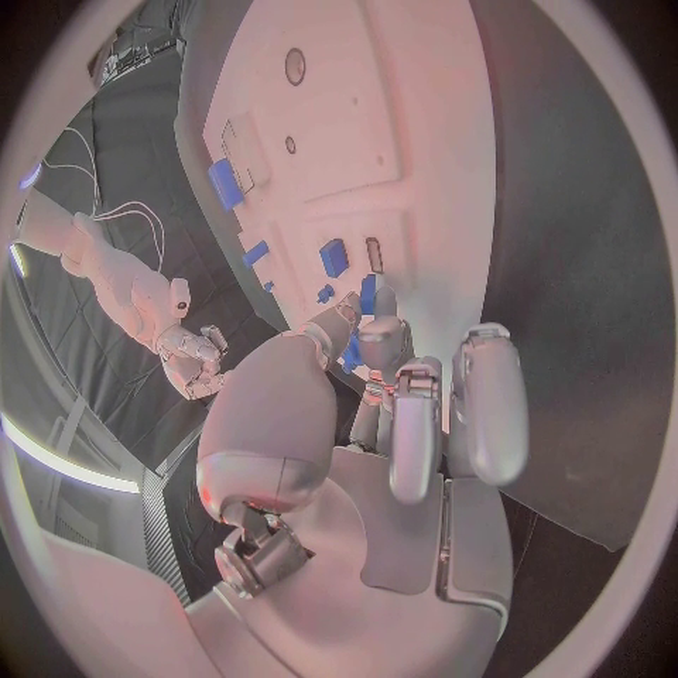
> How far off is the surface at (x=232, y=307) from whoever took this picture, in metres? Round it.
approximately 1.07 metres
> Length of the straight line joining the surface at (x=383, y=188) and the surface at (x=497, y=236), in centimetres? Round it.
approximately 7 centimetres
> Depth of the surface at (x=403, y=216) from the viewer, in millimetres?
approximately 105 millimetres
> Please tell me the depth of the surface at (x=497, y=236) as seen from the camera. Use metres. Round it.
approximately 0.08 metres
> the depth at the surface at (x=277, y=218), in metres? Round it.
approximately 0.21 metres
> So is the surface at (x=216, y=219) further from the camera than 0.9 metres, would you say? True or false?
false
